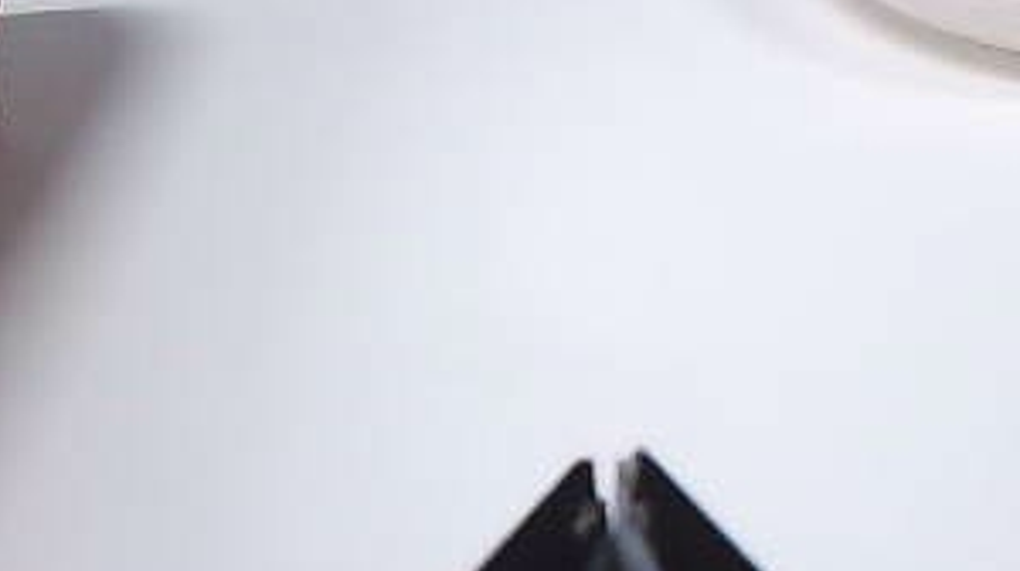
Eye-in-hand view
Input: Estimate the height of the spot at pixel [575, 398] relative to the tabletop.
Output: 0mm.
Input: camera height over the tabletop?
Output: 193mm.
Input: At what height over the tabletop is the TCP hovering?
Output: 97mm.
